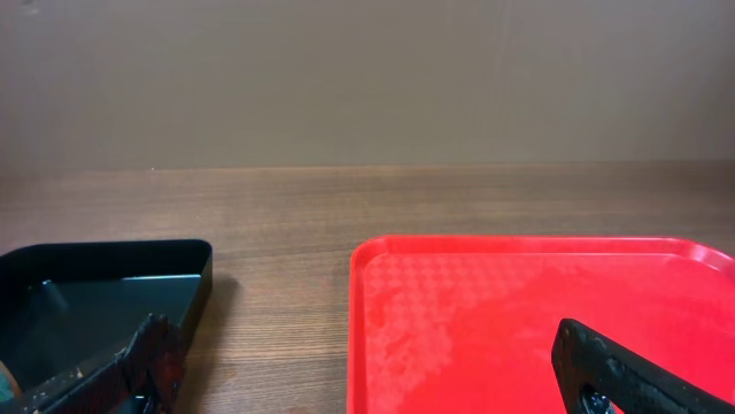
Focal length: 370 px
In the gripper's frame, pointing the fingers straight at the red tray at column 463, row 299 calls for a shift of 3.5 inches to the right and 6.2 inches down.
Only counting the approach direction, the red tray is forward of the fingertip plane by 8.1 inches.
